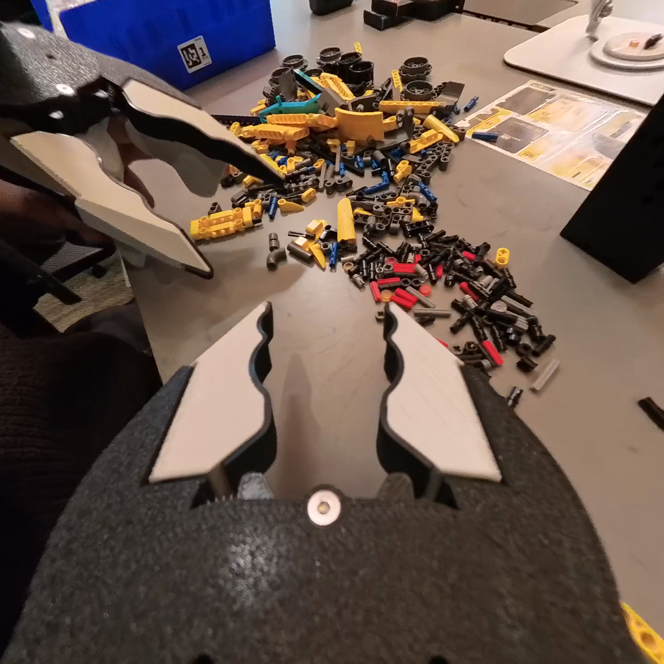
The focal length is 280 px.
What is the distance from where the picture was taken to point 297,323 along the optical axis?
0.197 m

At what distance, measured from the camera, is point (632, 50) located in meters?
0.294

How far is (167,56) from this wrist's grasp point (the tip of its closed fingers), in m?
0.487

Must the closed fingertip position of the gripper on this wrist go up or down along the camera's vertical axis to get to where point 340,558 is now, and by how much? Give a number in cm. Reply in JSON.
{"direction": "down", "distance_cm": 5.2}

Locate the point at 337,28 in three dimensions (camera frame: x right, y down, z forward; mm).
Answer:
(9, -508, 467)

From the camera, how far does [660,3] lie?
0.361 m

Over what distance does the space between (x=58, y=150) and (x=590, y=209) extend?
0.996 ft

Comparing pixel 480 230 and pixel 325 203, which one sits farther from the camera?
pixel 325 203

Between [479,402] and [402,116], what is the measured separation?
0.299m

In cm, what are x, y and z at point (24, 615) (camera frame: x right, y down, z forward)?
(-5.0, 4.6, 4.5)

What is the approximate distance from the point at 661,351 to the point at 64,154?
332mm

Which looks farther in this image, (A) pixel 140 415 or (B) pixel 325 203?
(B) pixel 325 203

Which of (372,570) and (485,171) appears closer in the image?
(372,570)

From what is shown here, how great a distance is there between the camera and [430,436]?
0.070 m

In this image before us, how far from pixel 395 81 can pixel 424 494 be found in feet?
1.441

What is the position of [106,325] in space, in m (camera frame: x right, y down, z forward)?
(-0.268, -0.008, 0.331)

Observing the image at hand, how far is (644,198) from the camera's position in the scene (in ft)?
0.508

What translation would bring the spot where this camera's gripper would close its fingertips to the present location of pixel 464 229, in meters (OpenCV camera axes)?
(0.105, -0.067, 0.068)

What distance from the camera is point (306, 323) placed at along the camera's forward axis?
196 mm

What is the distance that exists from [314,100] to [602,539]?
39.5cm

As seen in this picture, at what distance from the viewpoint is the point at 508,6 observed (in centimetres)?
42.5

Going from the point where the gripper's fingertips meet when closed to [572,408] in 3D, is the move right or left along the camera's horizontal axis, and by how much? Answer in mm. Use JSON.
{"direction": "right", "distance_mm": 129}

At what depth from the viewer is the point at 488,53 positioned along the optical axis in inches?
14.09

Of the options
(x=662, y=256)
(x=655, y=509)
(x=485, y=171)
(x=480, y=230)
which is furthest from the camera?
(x=485, y=171)

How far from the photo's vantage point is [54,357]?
187mm

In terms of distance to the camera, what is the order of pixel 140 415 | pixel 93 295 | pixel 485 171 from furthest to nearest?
pixel 93 295 > pixel 485 171 > pixel 140 415

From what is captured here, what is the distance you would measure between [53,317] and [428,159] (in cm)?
158.6
